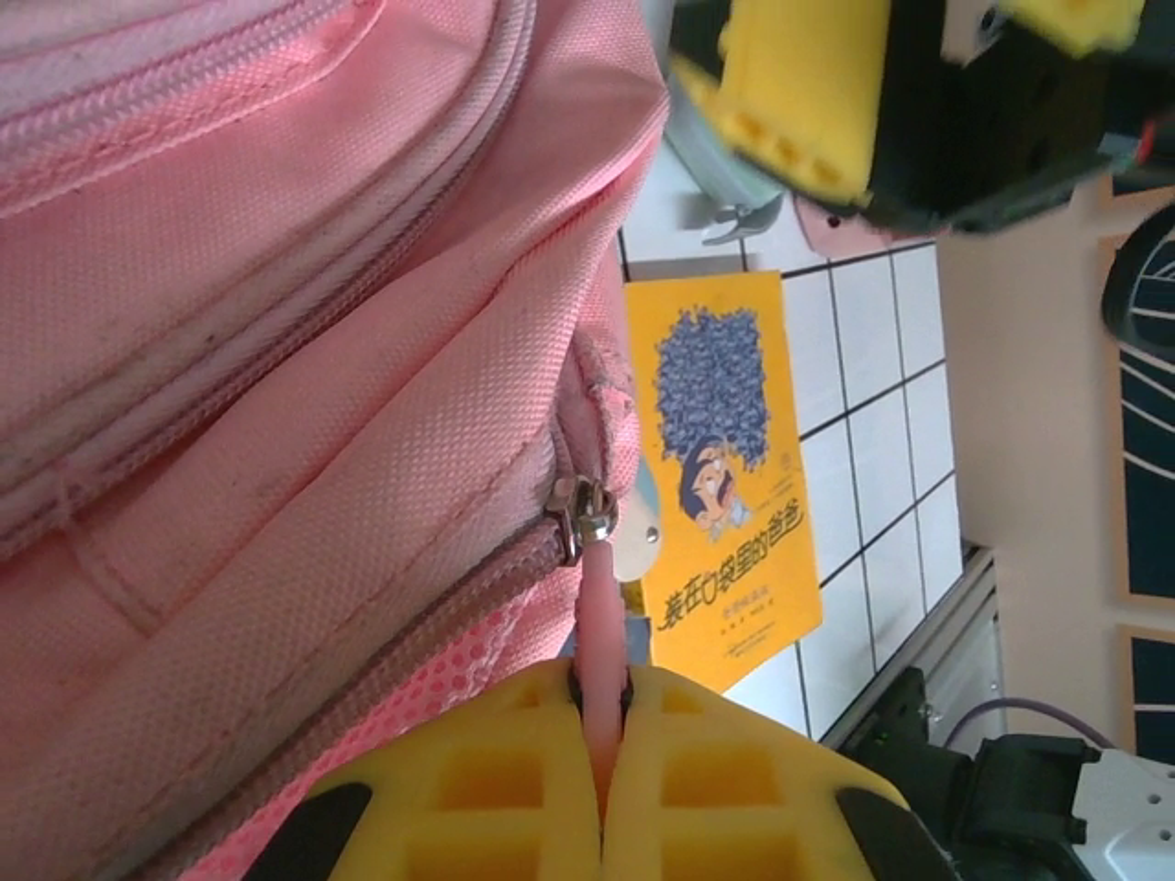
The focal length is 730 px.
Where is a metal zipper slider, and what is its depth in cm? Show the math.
Position in the image: (581, 503)
Endpoints: (558, 524), (617, 503)
Apparent size = √((617 - 558)² + (524 - 503)²) = 63 px
Real size ≈ 1.0 cm
Depth = focal length × real size / apparent size = 730 × 1.0 / 63 = 11.6 cm
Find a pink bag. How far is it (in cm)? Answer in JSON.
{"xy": [344, 568], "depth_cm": 10.3}
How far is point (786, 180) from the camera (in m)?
0.201
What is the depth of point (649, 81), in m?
0.158
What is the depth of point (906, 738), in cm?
50.4
